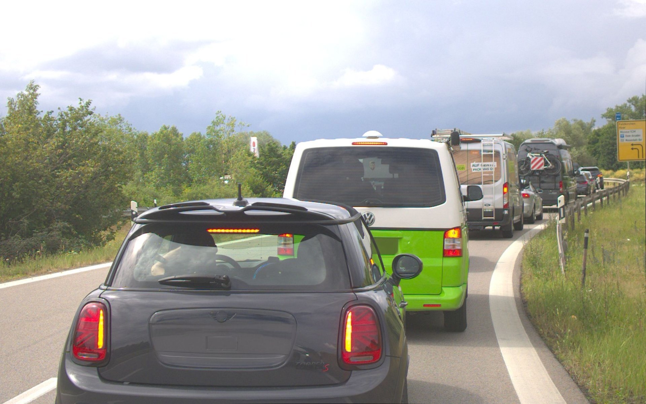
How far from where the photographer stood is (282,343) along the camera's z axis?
5319 mm

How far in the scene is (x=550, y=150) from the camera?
44.5 meters

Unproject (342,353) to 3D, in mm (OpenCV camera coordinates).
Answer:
(96, 704, 5244)

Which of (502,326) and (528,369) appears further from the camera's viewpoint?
(502,326)

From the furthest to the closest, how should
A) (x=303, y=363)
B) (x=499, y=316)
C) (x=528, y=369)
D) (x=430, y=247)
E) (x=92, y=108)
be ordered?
(x=92, y=108), (x=499, y=316), (x=430, y=247), (x=528, y=369), (x=303, y=363)

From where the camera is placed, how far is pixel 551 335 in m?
11.6

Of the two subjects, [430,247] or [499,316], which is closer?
[430,247]

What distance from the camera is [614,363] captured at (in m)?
9.70

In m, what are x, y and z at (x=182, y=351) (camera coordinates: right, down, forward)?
(-0.64, 0.71, 5.37)

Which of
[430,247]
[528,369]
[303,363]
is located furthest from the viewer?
[430,247]

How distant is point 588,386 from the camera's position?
345 inches

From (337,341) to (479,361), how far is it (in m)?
4.86

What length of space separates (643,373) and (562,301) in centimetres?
473

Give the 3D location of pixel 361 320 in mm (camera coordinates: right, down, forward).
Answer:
(189, 561, 5319)

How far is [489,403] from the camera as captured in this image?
8063mm

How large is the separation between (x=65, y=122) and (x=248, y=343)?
28953 millimetres

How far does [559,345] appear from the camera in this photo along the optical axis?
10.9 metres

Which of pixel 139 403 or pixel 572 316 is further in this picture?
pixel 572 316

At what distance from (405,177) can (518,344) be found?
1.90 m

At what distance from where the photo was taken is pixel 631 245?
2466 centimetres

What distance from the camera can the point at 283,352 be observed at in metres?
5.31

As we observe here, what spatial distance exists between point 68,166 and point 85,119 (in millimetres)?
1697

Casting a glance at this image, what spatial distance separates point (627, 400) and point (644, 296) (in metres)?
7.21
